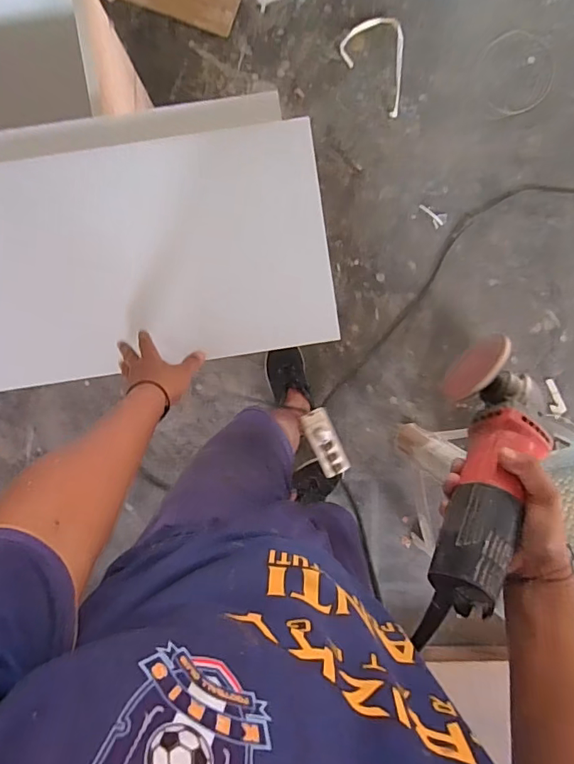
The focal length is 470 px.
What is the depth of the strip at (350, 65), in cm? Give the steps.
Endpoints: (394, 17), (388, 116)
Actual size ≈ 26.2 cm
Apparent size = √((394 − 388)² + (116 − 17)²) = 99 px
Distance from the camera = focal length × actual size / apparent size = 470 × 26.2 / 99 = 124.4 cm
